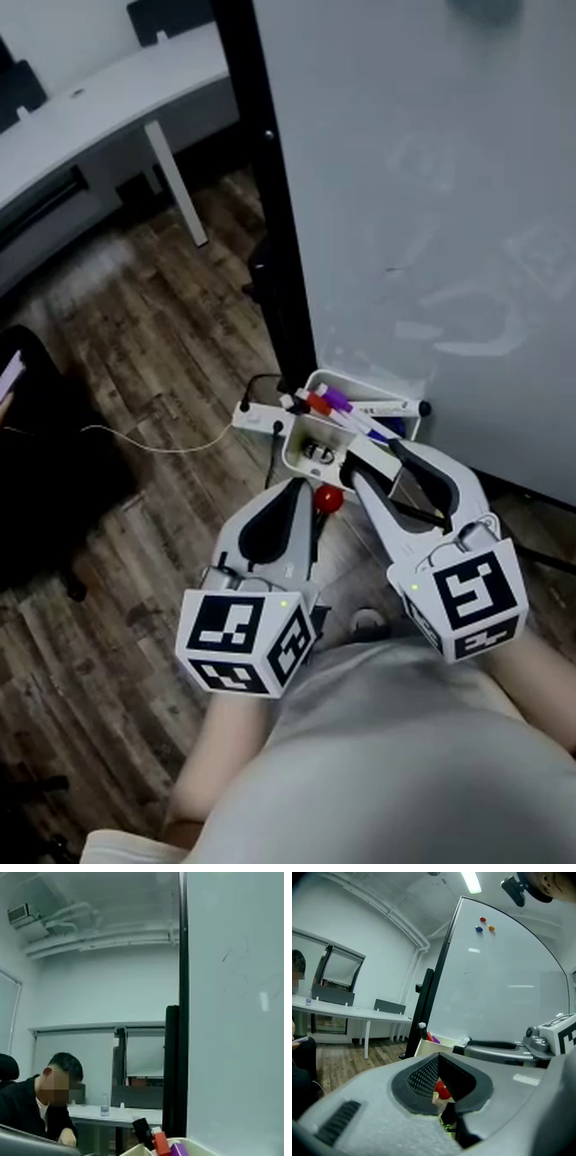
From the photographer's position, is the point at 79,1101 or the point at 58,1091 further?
the point at 79,1101

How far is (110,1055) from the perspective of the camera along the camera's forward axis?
233.0 cm

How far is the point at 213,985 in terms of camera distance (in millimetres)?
189

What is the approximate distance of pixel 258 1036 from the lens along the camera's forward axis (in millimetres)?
119

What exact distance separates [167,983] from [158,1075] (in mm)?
1150

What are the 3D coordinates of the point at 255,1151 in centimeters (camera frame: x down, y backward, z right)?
(9.0, -8.9, 7.8)

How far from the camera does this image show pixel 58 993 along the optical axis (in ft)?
8.742

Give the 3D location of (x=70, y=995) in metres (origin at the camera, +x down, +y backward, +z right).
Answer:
(-0.277, -2.598, -0.970)

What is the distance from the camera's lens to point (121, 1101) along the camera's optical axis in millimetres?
1914

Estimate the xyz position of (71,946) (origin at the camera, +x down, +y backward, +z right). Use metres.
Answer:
(-0.922, -2.523, -0.921)

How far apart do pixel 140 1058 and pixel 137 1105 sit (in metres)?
0.650

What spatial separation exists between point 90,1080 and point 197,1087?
2350mm

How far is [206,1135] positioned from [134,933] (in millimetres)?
2445

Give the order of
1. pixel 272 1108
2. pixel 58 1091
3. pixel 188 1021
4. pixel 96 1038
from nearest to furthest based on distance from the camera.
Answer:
pixel 272 1108 → pixel 188 1021 → pixel 58 1091 → pixel 96 1038

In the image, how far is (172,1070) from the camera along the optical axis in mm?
219

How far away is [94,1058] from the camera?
2.364 m

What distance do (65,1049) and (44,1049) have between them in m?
0.369

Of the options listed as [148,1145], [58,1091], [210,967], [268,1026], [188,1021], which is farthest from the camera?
[58,1091]

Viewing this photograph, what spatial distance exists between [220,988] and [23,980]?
303.3 centimetres

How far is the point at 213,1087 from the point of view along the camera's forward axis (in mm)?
153

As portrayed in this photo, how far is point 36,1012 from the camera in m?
2.658

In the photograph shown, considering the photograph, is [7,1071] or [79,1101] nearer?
[7,1071]
